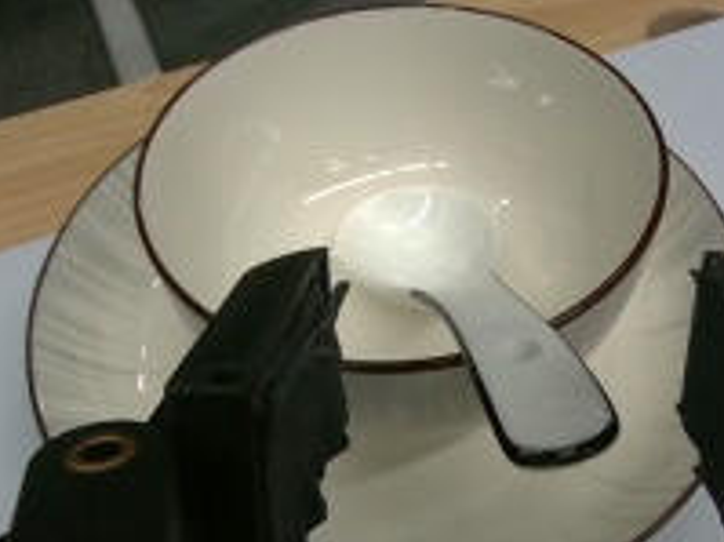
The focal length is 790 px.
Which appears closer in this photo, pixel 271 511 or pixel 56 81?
pixel 271 511

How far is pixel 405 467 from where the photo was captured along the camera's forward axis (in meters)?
0.193

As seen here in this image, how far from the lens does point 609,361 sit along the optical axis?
20.6 cm

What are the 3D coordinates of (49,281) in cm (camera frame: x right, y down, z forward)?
(-7.9, 0.3, 21.0)

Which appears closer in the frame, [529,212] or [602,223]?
[602,223]

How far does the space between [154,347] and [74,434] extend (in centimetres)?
14.3

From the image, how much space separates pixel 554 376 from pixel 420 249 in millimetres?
95

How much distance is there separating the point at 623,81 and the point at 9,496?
18.2 centimetres

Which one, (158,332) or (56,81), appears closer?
(158,332)

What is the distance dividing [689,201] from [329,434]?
0.156m

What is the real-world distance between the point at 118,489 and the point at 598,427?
65 mm

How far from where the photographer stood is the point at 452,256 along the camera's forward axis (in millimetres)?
206

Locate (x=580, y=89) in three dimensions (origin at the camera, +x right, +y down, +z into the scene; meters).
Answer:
(0.054, -0.045, 0.191)

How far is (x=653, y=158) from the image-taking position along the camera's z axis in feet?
0.542

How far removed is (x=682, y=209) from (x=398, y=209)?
0.260 feet

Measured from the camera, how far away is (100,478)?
0.069 m

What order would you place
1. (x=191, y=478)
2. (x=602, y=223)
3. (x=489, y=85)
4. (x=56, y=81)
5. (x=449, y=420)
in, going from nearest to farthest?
1. (x=191, y=478)
2. (x=449, y=420)
3. (x=602, y=223)
4. (x=489, y=85)
5. (x=56, y=81)

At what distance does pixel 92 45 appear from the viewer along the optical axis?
1.484 m

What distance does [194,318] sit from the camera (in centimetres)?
14.9

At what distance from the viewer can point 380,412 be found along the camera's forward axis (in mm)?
150

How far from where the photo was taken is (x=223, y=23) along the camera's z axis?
1.496 m

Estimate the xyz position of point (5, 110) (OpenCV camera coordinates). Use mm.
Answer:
(-586, -264, 1377)

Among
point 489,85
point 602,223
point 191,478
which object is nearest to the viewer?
point 191,478
